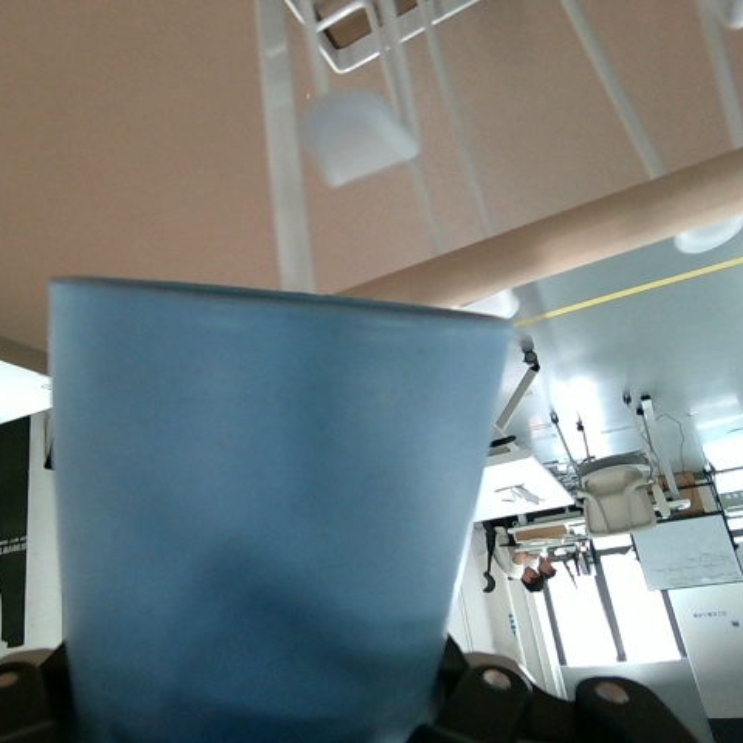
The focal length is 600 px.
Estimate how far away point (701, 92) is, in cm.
33.6
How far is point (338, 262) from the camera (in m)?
0.47
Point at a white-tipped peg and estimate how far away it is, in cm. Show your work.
Pixel: (358, 133)
Edge pixels: (307, 150), (396, 116)
Size in pixels = √((396 − 307)² + (150 − 116)²) = 95 px
Actual size ≈ 1.9 cm
Depth = focal length × actual size / size in pixels = 600 × 1.9 / 95 = 12.0 cm
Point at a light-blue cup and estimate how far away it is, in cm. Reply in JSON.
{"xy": [263, 511], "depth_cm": 8.0}
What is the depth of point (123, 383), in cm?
8.0
